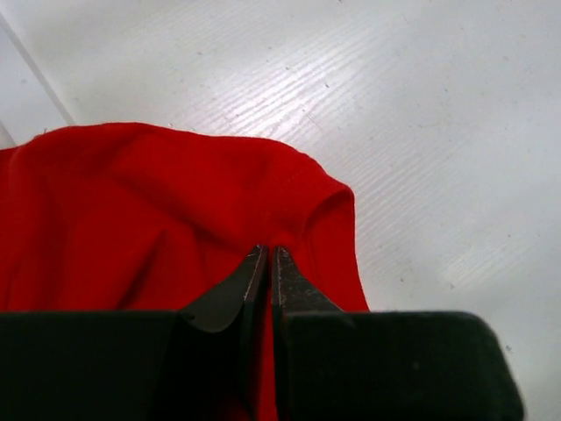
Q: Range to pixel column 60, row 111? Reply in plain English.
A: It's roughly 19.2 cm from the lens.
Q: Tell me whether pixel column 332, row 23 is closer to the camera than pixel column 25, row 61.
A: nope
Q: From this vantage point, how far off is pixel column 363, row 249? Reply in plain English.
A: Estimated at 21.6 cm.
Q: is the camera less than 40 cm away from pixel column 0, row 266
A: yep
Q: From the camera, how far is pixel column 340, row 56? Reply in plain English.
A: About 22.5 cm.
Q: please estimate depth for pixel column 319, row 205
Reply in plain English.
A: 16.3 cm.
